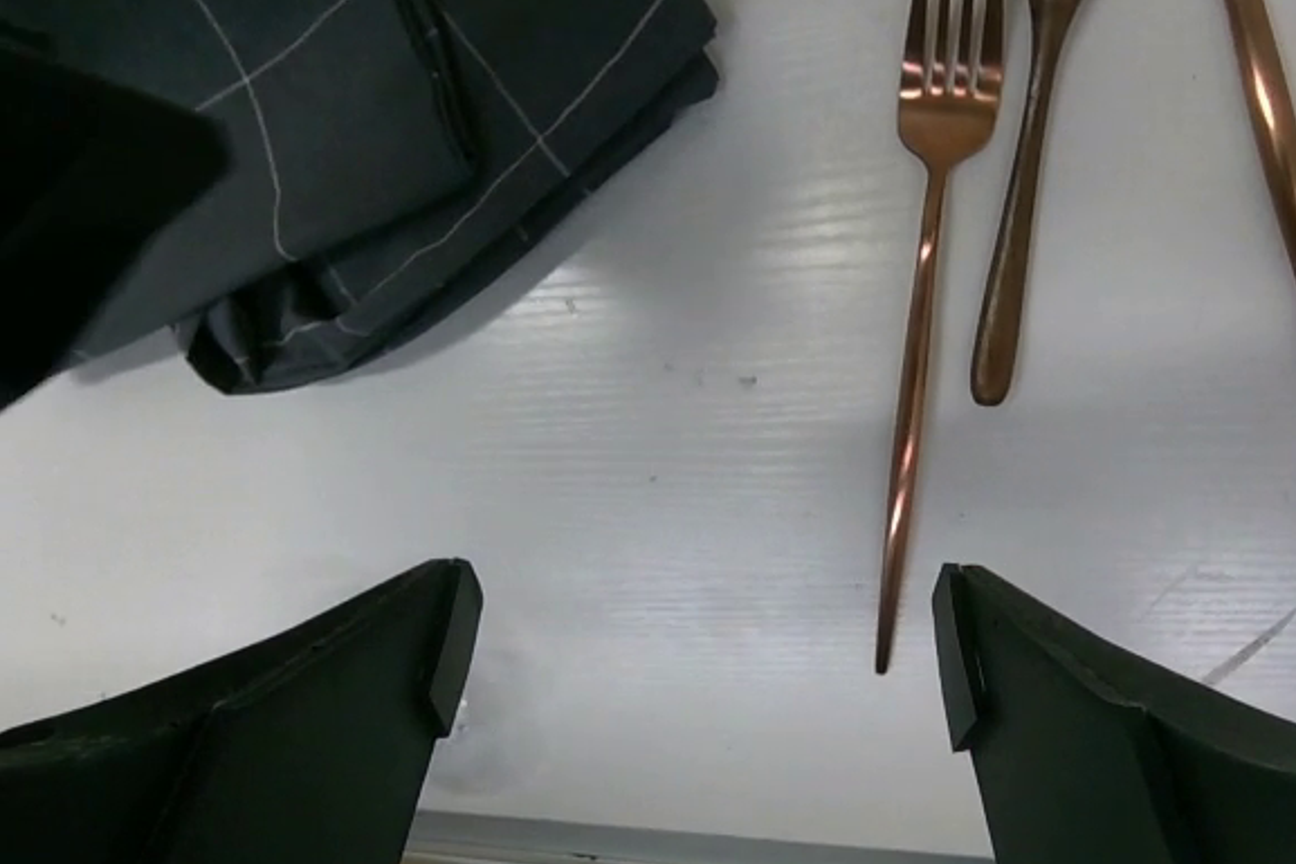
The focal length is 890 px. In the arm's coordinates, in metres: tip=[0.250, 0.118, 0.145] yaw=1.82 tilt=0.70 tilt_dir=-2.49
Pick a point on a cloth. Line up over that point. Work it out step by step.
Cloth: at (418, 95)
Going straight down, the gripper lands at: (859, 435)
Offset right in the picture ≈ -0.135 m
Offset up in the picture ≈ 0.103 m
Picture right, in the arm's axes = (cos(yaw), sin(yaw)) = (cos(1.82), sin(1.82)) = (-0.247, 0.969)
Picture up, in the arm's axes = (-sin(yaw), cos(yaw)) = (-0.969, -0.247)
Move = offset right × picture right + offset up × picture up = -0.135 × (-0.247, 0.969) + 0.103 × (-0.969, -0.247) = (-0.066, -0.156) m
New position = tip + move = (0.250, 0.118) + (-0.066, -0.156) = (0.184, -0.038) m
Length of the move = √((-0.066)² + (-0.156)²) = 0.169 m
Already lined up (within 0.02 m)? 0.169 ≥ 0.02, so no
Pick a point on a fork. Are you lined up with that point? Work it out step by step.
Fork: at (948, 104)
Going straight down, the gripper lands at: (859, 435)
Offset right in the picture ≈ 0.023 m
Offset up in the picture ≈ 0.094 m
Picture right, in the arm's axes = (cos(yaw), sin(yaw)) = (cos(1.82), sin(1.82)) = (-0.247, 0.969)
Picture up, in the arm's axes = (-sin(yaw), cos(yaw)) = (-0.969, -0.247)
Move = offset right × picture right + offset up × picture up = 0.023 × (-0.247, 0.969) + 0.094 × (-0.969, -0.247) = (-0.097, -0.001) m
New position = tip + move = (0.250, 0.118) + (-0.097, -0.001) = (0.153, 0.117) m
Length of the move = √((-0.097)² + (-0.001)²) = 0.097 m
Lined up (within 0.02 m)? 0.097 ≥ 0.02, so no
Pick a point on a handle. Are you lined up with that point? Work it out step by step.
Handle: at (924, 295)
Going straight down, the gripper lands at: (859, 435)
Offset right in the picture ≈ 0.018 m
Offset up in the picture ≈ 0.044 m
Picture right, in the arm's axes = (cos(yaw), sin(yaw)) = (cos(1.82), sin(1.82)) = (-0.247, 0.969)
Picture up, in the arm's axes = (-sin(yaw), cos(yaw)) = (-0.969, -0.247)
Move = offset right × picture right + offset up × picture up = 0.018 × (-0.247, 0.969) + 0.044 × (-0.969, -0.247) = (-0.047, 0.007) m
New position = tip + move = (0.250, 0.118) + (-0.047, 0.007) = (0.203, 0.125) m
Length of the move = √((-0.047)² + 0.007²) = 0.048 m
Lined up (within 0.02 m)? 0.048 ≥ 0.02, so no
